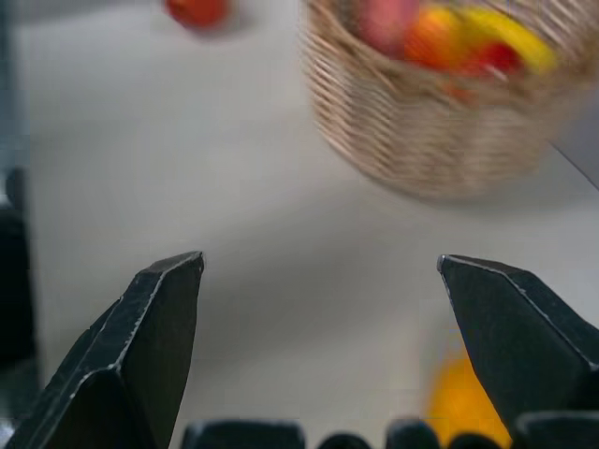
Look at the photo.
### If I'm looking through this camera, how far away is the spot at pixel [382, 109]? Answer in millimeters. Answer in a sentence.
The distance from the camera to the spot at pixel [382, 109] is 212 millimeters.

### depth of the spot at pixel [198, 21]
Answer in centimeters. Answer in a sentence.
The camera sees the spot at pixel [198, 21] at a depth of 34.2 centimeters.

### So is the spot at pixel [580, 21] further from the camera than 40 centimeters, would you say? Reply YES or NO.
NO

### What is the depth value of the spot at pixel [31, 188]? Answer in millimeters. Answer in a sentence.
The spot at pixel [31, 188] has a depth from the camera of 272 millimeters.

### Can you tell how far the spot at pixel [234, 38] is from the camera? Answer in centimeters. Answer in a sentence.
In camera coordinates, the spot at pixel [234, 38] has a depth of 34.3 centimeters.

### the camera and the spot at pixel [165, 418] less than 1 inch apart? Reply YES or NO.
NO

